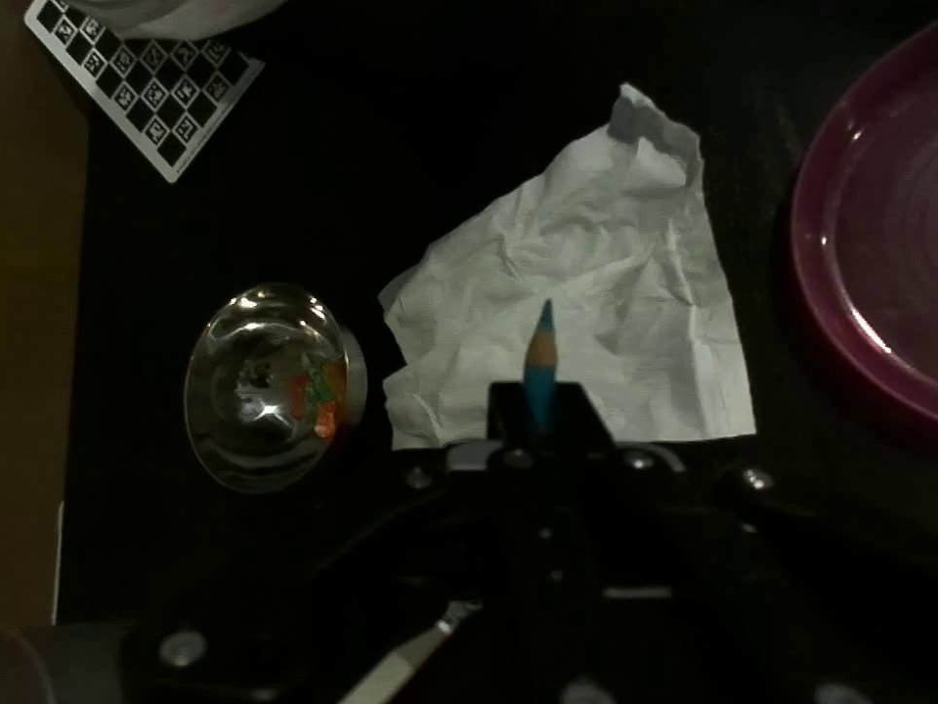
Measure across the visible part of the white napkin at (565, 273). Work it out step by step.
Actual span ≈ 19.0 cm
Endpoints: (381, 294), (716, 256)
Span in pixels = √((716 - 381)² + (294 - 256)²) = 337 px
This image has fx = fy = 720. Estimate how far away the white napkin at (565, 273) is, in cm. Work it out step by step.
Depth = focal length · actual span / span in pixels = 720 · 19.0 / 337 = 40.6 cm
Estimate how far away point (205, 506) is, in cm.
49.6
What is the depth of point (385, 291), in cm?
43.9
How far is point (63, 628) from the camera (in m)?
0.341
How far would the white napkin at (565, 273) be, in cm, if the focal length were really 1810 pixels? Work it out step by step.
Depth = focal length · actual span / span in pixels = 1810 · 19.0 / 337 = 102.0 cm
